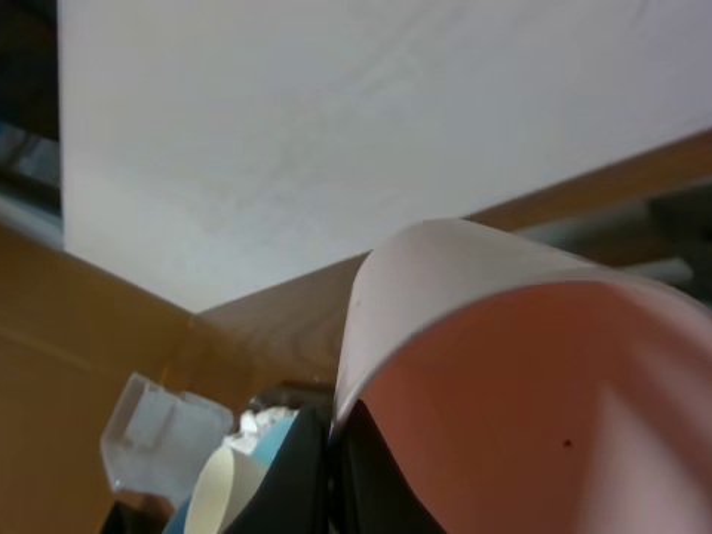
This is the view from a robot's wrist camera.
What distance separates the surface at 192,27 from the camera in cm?

33 cm.

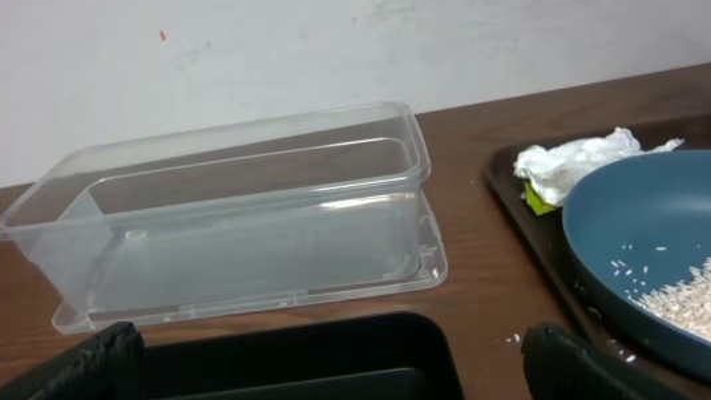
What distance separates the surface at 528,100 from the camera in cm?

59 cm.

